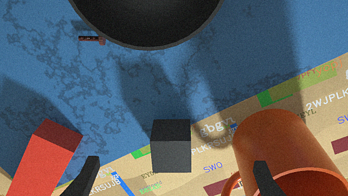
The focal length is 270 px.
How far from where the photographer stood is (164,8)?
235 mm

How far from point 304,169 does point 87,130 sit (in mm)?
222

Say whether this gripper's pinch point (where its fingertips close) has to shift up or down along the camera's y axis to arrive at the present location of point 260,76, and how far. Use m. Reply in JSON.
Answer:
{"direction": "up", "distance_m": 0.057}

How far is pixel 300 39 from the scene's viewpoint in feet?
0.828

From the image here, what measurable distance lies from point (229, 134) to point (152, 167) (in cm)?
9.4

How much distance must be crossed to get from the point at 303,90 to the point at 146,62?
16.3 centimetres

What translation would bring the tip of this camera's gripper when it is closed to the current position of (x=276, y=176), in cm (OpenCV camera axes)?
(8.0, 2.7, 6.8)

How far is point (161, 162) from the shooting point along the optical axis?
27.4 centimetres

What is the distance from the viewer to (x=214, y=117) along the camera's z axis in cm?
29.6

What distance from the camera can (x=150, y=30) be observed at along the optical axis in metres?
0.228

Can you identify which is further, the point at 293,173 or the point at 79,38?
the point at 293,173

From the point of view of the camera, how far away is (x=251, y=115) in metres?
0.292

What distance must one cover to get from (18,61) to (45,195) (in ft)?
0.509

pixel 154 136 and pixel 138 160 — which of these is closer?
pixel 154 136

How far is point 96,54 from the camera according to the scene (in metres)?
0.265

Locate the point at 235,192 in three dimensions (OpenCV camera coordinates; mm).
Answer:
(79, 121, 347)

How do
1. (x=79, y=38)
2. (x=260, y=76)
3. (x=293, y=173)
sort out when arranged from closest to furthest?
(x=79, y=38), (x=260, y=76), (x=293, y=173)

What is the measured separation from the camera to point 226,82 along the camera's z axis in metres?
0.275

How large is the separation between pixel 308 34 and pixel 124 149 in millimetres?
228

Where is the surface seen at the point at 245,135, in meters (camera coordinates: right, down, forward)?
(0.074, 0.038, 0.276)

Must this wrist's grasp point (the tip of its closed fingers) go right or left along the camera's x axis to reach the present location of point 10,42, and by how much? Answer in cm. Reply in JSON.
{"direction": "left", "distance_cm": 16.0}

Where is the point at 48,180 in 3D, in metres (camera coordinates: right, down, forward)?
(-0.141, 0.092, 0.302)

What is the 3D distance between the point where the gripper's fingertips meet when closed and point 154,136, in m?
0.125

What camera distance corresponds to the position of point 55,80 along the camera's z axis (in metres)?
0.279

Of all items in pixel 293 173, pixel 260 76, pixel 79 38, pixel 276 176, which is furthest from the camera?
pixel 293 173

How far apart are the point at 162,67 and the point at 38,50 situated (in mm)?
123

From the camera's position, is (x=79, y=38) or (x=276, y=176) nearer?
(x=276, y=176)
